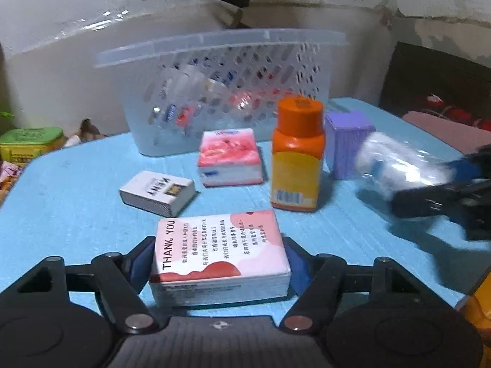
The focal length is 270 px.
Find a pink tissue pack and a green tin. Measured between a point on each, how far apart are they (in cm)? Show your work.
Pink tissue pack: at (231, 157), depth: about 22.4 cm
Green tin: at (29, 141), depth: about 80.7 cm
Gap in the image plane: about 71.7 cm
Depth gap = 80.7 - 22.4 = 58.3 cm
Distance = sqrt(gap in the image plane^2 + depth gap^2) = sqrt(71.7^2 + 58.3^2) = 92.4 cm
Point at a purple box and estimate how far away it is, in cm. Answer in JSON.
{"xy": [347, 143], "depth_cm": 20.3}
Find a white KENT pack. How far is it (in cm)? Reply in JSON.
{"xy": [157, 193], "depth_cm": 21.1}
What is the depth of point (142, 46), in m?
0.215
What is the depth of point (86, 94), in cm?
91.1
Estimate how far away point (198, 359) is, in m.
0.047
